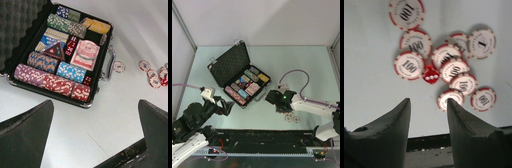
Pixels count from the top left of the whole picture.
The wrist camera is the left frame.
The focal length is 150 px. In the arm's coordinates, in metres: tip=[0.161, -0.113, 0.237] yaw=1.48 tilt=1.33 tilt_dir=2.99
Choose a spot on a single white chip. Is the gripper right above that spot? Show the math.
Single white chip: at (118, 66)
Where the gripper would land: (73, 133)
Offset right in the picture ≈ 0.126 m
Offset up in the picture ≈ 0.200 m
Picture right, in the arm's axes = (cos(yaw), sin(yaw)) = (cos(1.48), sin(1.48)) = (0.091, 0.996)
Picture up, in the arm's axes = (-sin(yaw), cos(yaw)) = (-0.996, 0.091)
Move = offset right × picture right + offset up × picture up = 0.126 × (0.091, 0.996) + 0.200 × (-0.996, 0.091) = (-0.188, 0.144) m
New position = tip + move = (0.161, -0.113) + (-0.188, 0.144) = (-0.027, 0.031) m
Distance to move = √((-0.188)² + 0.144²) = 0.237 m
Lined up (within 0.02 m)? 0.237 ≥ 0.02, so no
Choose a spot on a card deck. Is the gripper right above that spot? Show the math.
Card deck: at (85, 54)
Where the gripper would land: (73, 133)
Offset right in the picture ≈ 0.018 m
Offset up in the picture ≈ 0.210 m
Picture right, in the arm's axes = (cos(yaw), sin(yaw)) = (cos(1.48), sin(1.48)) = (0.091, 0.996)
Picture up, in the arm's axes = (-sin(yaw), cos(yaw)) = (-0.996, 0.091)
Move = offset right × picture right + offset up × picture up = 0.018 × (0.091, 0.996) + 0.210 × (-0.996, 0.091) = (-0.208, 0.037) m
New position = tip + move = (0.161, -0.113) + (-0.208, 0.037) = (-0.047, -0.076) m
Distance to move = √((-0.208)² + 0.037²) = 0.211 m
Lined up (within 0.02 m)? 0.211 ≥ 0.02, so no
